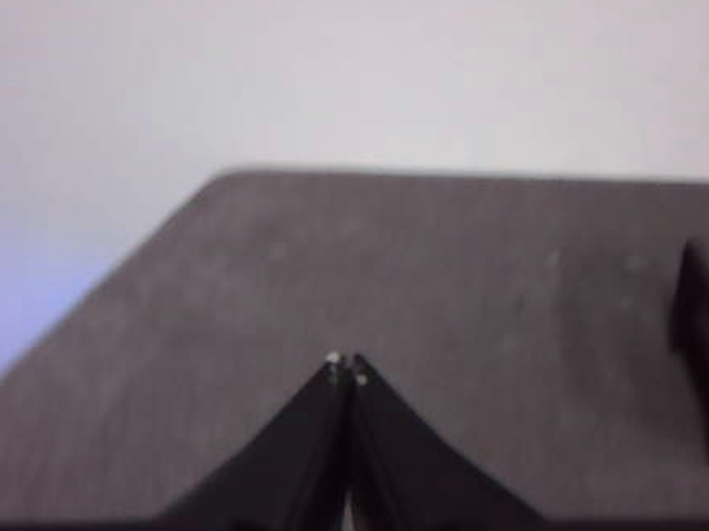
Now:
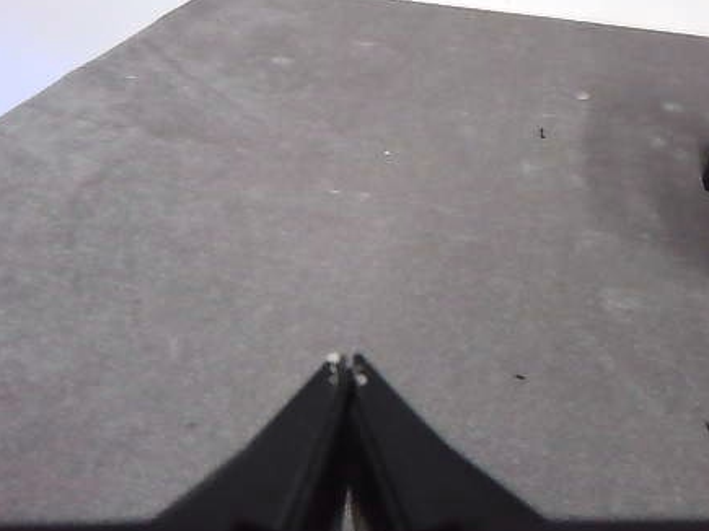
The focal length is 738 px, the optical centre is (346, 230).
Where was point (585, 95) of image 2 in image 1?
[556, 259]
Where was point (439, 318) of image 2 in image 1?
hidden
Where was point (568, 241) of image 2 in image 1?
[549, 422]
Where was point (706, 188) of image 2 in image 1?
[671, 351]
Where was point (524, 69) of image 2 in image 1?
[498, 236]
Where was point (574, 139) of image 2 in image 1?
[548, 308]
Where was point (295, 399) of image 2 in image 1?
on the gripper
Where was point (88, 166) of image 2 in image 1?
[114, 389]
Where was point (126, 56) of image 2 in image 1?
[139, 263]
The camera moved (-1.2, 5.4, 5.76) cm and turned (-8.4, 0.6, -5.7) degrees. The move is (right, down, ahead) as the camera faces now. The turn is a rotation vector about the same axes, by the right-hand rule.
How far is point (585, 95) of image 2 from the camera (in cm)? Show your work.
Same point in image 1: (556, 259)
Lens distortion: small
With the camera's turn undone = (556, 259) rotated by (8.4, -0.6, 5.7) degrees = (550, 171)
Disparity in y = 171 - 95 = 76 px
Pixels from centre = 171 - 230 = -59 px
Depth = (focal length * move down - pixels from centre * move ahead) / disparity = (738 * 5.4 - (-59) * 5.76) / 76 = (3985.2 - (-339.84)) / 76 = 4325.04 / 76 = 56.9 cm
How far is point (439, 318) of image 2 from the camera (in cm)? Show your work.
Same point in image 1: hidden, so can't triangulate
Depth by eye ~ 34.0 cm
